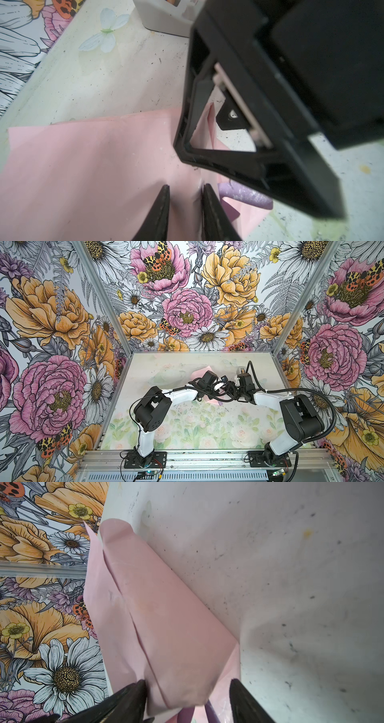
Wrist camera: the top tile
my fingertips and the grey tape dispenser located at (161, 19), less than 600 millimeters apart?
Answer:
yes
